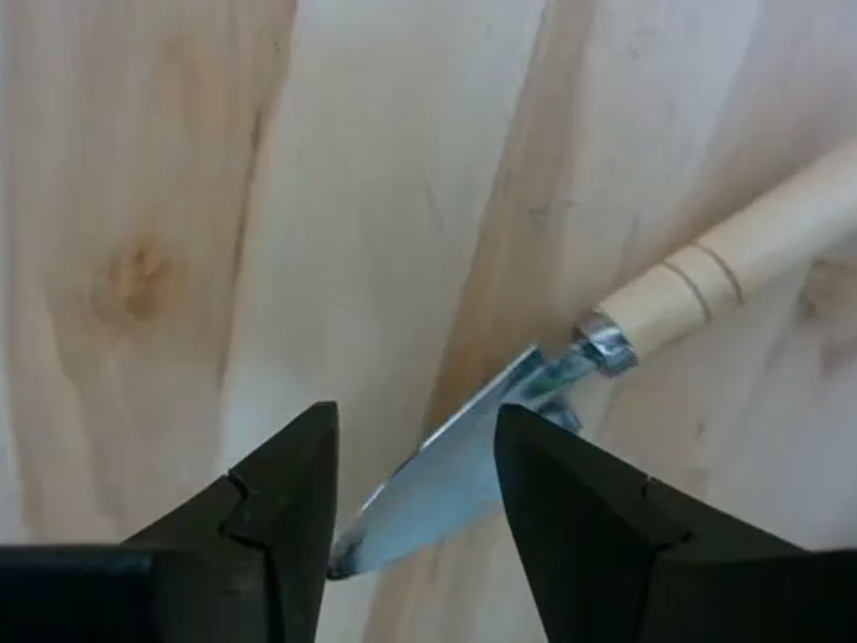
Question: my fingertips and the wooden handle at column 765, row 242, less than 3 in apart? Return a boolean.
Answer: false

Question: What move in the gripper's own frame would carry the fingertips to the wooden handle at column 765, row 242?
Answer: right 3.5 in, up 1.1 in, forward 1.7 in

